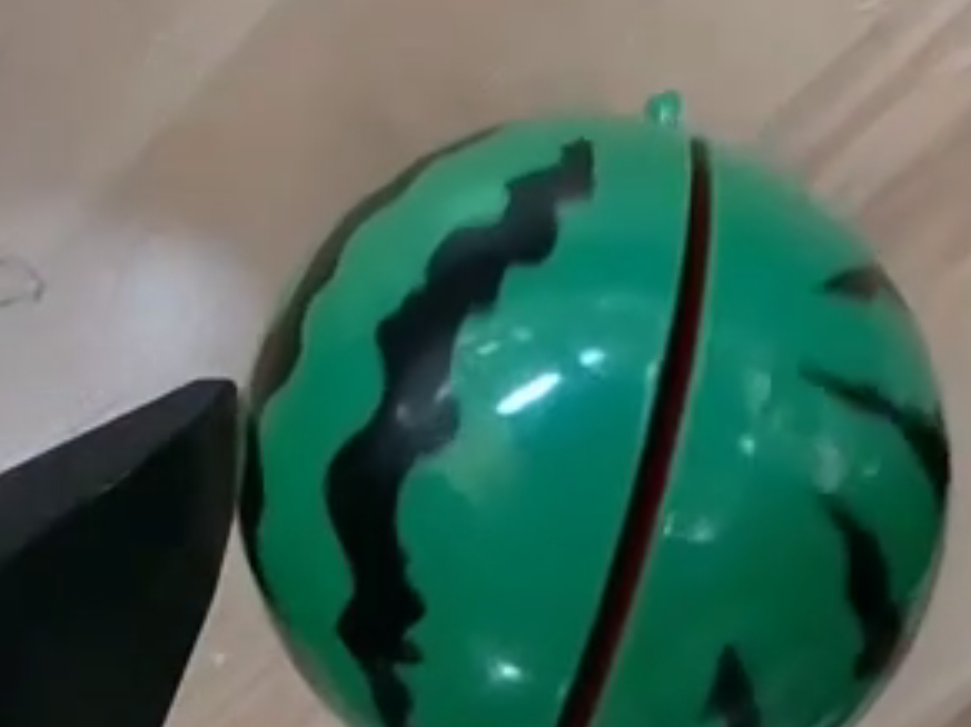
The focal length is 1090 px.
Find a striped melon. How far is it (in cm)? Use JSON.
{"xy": [598, 471], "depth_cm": 8.4}
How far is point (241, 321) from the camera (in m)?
0.125
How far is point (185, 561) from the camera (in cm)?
9.2
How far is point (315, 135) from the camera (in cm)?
11.7
